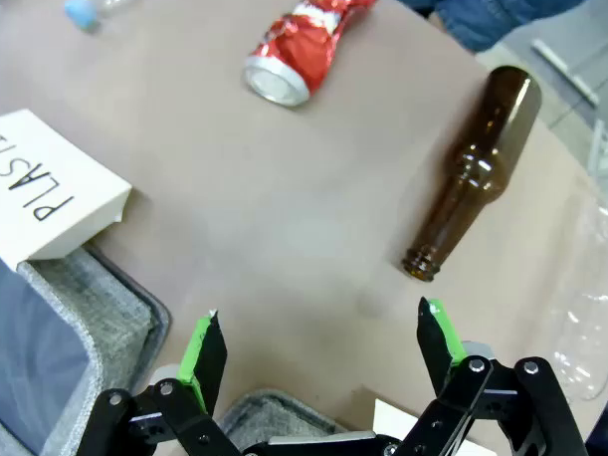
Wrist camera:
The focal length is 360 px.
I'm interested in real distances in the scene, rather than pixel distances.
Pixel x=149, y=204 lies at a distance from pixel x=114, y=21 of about seven inches.
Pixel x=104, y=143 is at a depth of nine inches.
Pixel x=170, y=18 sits nine inches from the camera.
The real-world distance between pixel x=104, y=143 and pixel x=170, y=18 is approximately four inches.
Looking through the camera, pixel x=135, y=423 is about three inches away.
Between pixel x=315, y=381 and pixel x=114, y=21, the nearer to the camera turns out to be pixel x=315, y=381.
